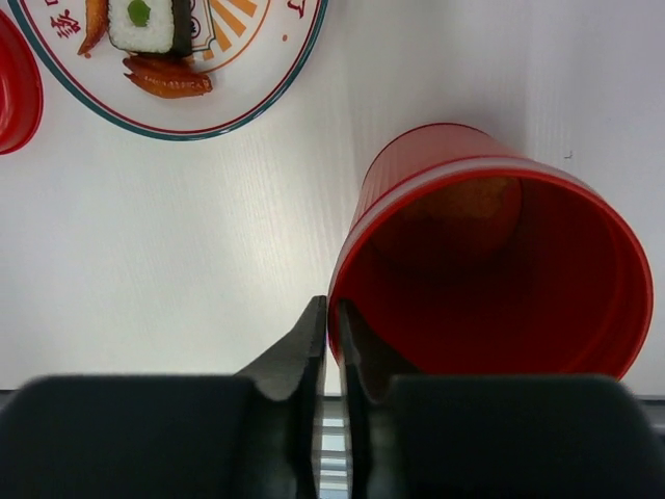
The forward offset of the food at (143, 26) from the gripper's fingertips along the approach axis is 0.169 m.
In the pointing direction, the distance still to close between the jaws and the red lid is 0.178 m.
Right now, the plate at (253, 44) is 0.184 m from the gripper tips.
The lateral move that lines the hand up with the red lid is 0.212 m left.
Seen from the wrist camera, the food at (143, 26) is offset from the fingertips by 0.109 m left.
